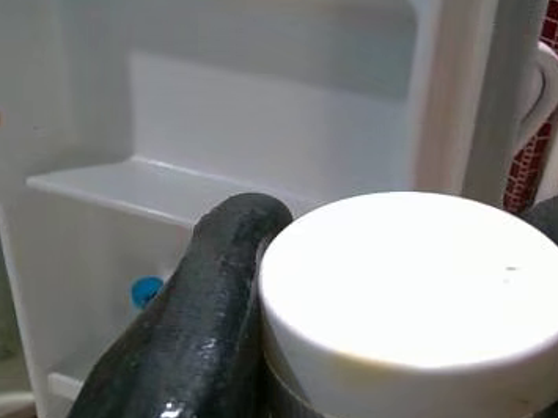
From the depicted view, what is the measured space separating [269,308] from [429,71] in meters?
0.306

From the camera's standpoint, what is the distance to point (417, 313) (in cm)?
6.4

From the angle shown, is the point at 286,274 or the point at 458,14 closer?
the point at 286,274

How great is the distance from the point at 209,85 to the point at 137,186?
0.330ft

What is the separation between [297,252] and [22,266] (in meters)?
0.553

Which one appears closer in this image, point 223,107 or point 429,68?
point 429,68

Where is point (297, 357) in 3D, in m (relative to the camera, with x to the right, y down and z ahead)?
(0.002, 0.015, 0.064)

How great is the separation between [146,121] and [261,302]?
0.489 meters

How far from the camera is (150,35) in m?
0.502

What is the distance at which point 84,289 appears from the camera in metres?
0.631

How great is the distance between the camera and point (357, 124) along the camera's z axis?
452 mm

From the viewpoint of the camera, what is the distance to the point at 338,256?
73mm

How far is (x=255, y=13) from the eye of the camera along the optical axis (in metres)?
0.452

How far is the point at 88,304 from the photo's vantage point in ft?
2.099

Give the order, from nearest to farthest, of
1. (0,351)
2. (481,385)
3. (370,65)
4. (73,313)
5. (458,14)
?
(481,385) → (458,14) → (370,65) → (73,313) → (0,351)

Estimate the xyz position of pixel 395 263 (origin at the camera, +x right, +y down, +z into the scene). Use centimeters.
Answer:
(1.3, 0.6, 7.1)

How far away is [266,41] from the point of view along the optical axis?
0.458m

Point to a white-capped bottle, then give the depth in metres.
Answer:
(417,294), 0.066 metres
